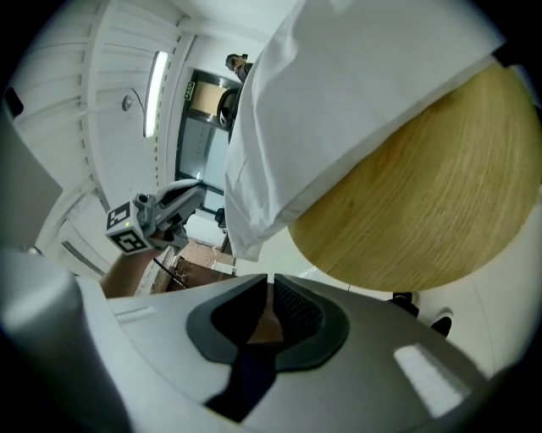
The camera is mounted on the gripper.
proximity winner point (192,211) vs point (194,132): point (192,211)
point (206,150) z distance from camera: 2.7m
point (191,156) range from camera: 2.7m
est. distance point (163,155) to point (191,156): 0.7m
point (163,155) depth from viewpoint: 2.2m
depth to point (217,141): 2.6m
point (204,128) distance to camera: 2.3m
